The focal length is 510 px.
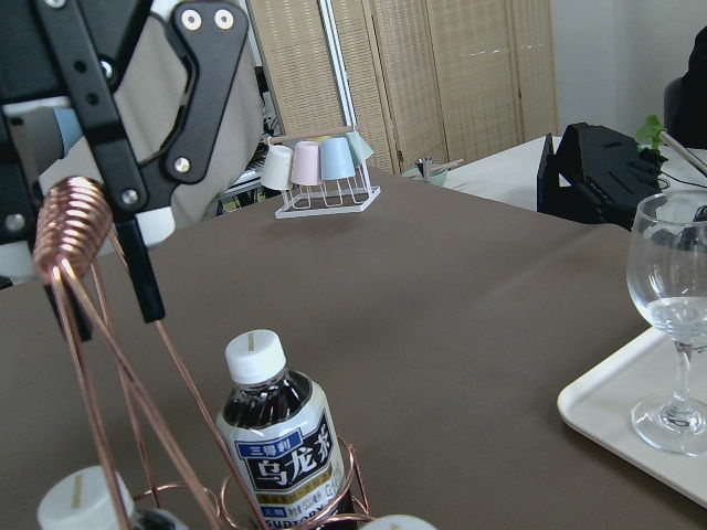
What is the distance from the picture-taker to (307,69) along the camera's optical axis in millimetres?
1840

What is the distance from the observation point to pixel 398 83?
192.5 centimetres

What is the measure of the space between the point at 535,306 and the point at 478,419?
0.21 m

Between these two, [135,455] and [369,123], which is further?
[369,123]

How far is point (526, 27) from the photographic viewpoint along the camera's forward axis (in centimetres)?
230.6

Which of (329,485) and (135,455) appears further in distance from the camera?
(135,455)

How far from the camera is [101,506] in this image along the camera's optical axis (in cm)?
20.0

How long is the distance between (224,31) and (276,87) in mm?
1758

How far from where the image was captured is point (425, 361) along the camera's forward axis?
0.59m

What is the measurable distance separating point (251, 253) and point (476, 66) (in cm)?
163.2

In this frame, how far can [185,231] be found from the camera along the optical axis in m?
1.29

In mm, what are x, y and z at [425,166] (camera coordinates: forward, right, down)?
(1359, 189, -259)

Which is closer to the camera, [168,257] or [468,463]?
[468,463]

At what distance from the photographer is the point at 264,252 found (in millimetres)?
1023

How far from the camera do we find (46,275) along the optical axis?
15.2 cm

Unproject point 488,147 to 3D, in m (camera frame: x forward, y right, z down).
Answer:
(2.373, 0.622, -0.539)

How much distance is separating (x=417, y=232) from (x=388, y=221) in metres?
0.10

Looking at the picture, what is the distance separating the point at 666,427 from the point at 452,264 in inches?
16.17

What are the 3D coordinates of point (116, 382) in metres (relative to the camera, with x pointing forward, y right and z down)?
(0.692, -0.323, 0.162)

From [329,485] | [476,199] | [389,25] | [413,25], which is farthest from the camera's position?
[413,25]

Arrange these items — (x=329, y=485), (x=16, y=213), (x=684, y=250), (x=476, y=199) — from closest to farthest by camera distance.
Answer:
(x=16, y=213) → (x=329, y=485) → (x=684, y=250) → (x=476, y=199)

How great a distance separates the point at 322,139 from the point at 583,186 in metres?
0.55

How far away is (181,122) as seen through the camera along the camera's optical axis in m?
0.18
